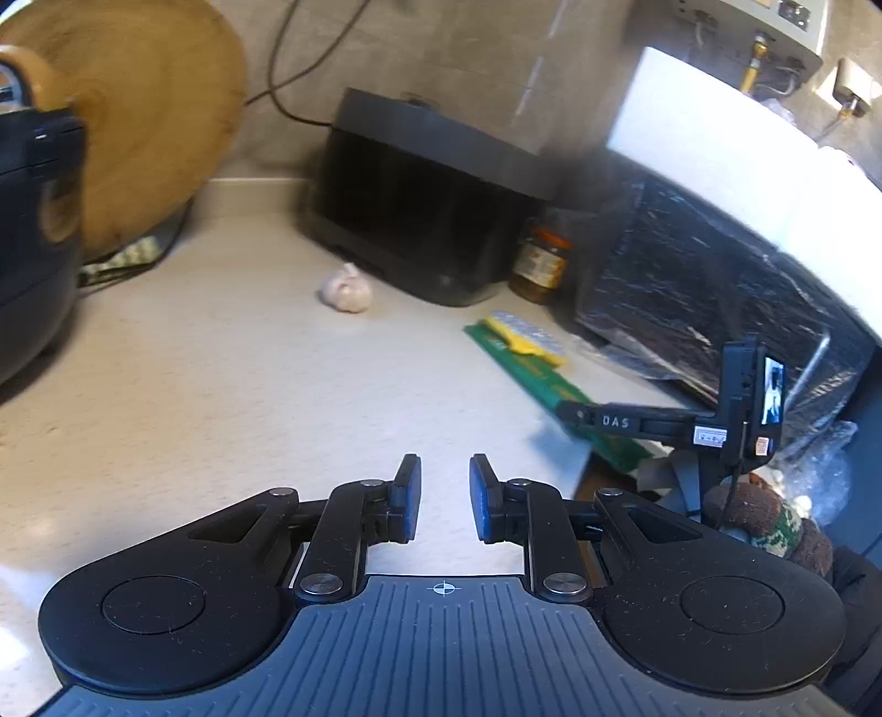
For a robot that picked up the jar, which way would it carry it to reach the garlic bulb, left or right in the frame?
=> Left
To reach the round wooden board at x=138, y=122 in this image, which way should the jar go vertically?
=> Up
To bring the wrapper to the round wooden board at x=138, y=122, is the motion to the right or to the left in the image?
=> Left
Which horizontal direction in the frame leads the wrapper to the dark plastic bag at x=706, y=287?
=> Right
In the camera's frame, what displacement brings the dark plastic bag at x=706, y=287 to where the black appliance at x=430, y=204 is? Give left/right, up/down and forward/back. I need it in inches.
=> 14.4 inches to the left, 3.2 inches up and 0.5 inches back
